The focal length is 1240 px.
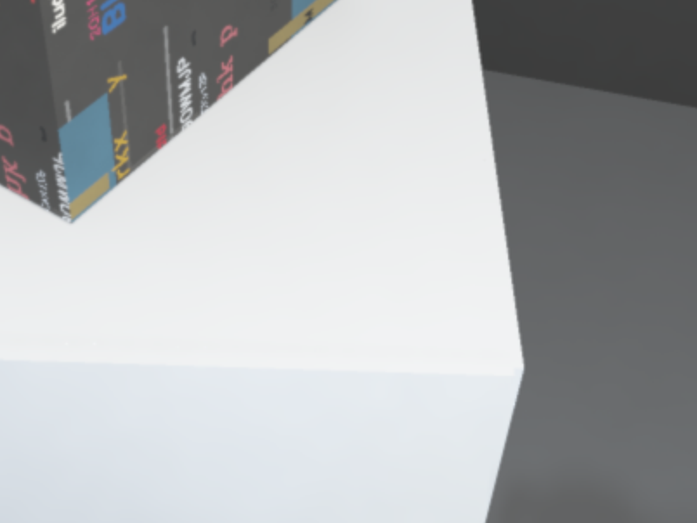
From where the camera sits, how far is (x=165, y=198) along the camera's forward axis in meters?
0.470

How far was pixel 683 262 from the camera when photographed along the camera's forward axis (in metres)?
0.904

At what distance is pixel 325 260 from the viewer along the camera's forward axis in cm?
45.1

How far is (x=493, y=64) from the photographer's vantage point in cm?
104.7

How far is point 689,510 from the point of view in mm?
756
